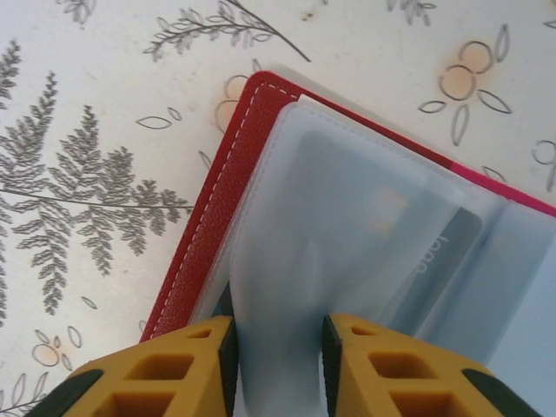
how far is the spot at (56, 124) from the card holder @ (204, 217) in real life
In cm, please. It comes to 4.9 cm.
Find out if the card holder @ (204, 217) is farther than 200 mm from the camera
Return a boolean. False
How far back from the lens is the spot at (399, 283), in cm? It's 9.8 cm away.
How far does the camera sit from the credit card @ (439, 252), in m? About 0.097 m from the camera.
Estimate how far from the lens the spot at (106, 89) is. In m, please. Maybe 0.094 m.
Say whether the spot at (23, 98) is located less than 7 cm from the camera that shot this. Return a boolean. False
